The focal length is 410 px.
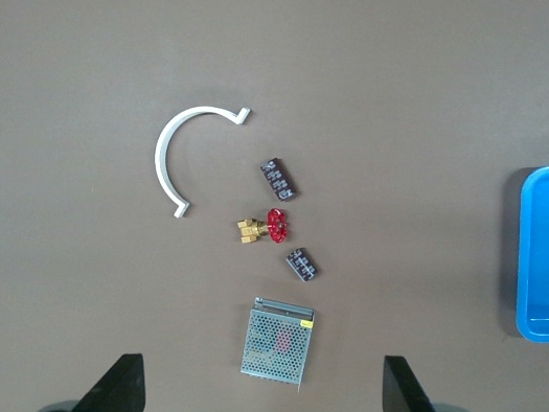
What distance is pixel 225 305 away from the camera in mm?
669

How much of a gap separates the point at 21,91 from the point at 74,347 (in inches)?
17.25

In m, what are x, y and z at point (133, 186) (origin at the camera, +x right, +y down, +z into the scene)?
(-0.228, -0.031, 0.664)

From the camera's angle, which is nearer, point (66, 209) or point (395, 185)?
point (395, 185)

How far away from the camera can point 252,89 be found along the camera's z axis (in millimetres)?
622

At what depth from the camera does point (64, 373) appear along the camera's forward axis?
0.720 m

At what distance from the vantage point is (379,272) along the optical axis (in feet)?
2.066

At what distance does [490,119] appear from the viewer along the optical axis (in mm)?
584

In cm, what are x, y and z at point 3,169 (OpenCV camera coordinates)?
(-45.0, -5.9, 68.7)

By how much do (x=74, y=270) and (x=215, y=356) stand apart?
28.1 centimetres

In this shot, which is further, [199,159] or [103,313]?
[103,313]

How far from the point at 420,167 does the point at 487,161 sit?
9.8 centimetres

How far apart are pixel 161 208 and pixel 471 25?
0.537 m

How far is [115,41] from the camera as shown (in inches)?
25.16

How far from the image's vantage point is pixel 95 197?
67.3 cm

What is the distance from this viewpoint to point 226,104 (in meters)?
0.629

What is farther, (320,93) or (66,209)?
(66,209)

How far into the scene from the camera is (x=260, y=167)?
0.608 m

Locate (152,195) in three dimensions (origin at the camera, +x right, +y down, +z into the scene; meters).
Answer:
(-0.197, -0.017, 0.661)

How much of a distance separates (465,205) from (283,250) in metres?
0.287

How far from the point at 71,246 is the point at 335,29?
546mm
